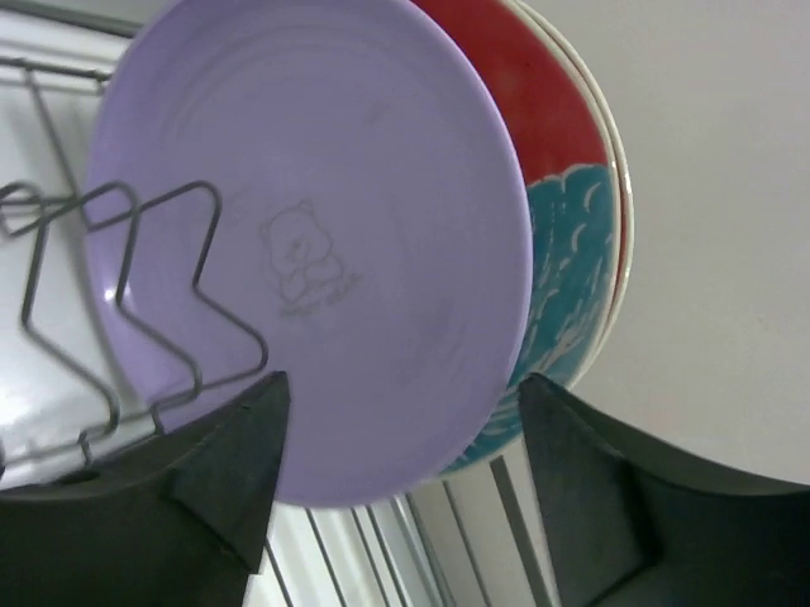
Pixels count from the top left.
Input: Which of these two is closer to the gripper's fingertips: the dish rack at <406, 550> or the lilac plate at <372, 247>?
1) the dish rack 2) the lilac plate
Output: 2)
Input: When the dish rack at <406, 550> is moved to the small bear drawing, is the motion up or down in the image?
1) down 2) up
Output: 2)
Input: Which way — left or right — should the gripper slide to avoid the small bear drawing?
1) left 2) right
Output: 2)
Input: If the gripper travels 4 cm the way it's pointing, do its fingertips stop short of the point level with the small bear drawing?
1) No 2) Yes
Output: 2)
